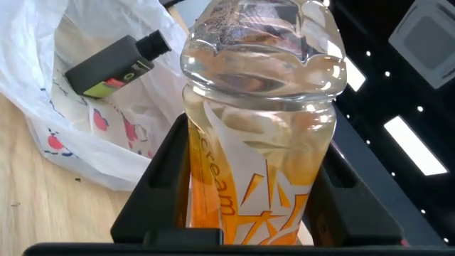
ok so the bag at pixel (81, 28) and the bottle at pixel (121, 63), which one is further away from the camera in this shot bag
Give me the longest visible dimension of the bottle at pixel (121, 63). (in cm) Number only. 12.0
The bottle at pixel (121, 63) width, in cm? Number only. 5.0
What's the spatial distance between the bag at pixel (81, 28) and the bottle at pixel (121, 63), in cm? Number only. 10.3
